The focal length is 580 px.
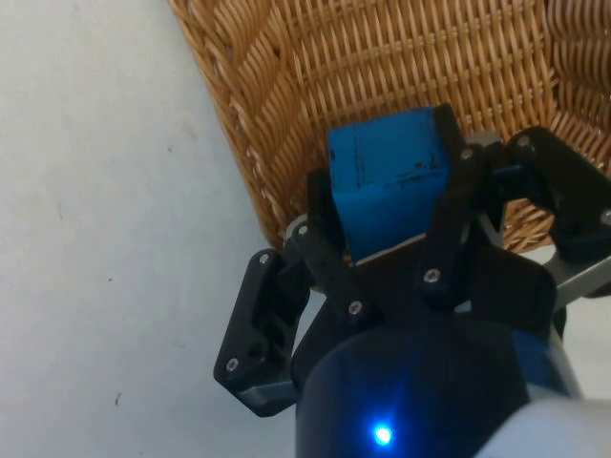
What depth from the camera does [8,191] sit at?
1.137ft

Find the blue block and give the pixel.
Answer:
(388, 181)

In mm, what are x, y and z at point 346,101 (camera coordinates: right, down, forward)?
(20, -72, 305)

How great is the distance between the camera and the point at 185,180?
346 mm

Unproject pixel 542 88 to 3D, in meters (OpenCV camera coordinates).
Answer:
(0.123, -0.079, 0.306)

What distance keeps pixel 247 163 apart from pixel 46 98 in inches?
4.98

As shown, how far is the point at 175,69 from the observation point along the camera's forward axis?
1.008 ft

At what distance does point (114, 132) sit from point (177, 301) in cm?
12.9

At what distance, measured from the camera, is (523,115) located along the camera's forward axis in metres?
0.312

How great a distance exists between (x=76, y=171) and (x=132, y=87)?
0.212ft

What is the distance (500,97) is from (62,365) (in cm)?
35.2

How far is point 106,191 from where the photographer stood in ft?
1.144

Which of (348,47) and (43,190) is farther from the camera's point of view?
(43,190)

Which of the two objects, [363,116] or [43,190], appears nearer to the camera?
[363,116]

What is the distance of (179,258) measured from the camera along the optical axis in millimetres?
380

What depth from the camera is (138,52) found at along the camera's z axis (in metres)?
0.302

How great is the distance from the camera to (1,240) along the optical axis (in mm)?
367

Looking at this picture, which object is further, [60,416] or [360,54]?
[60,416]
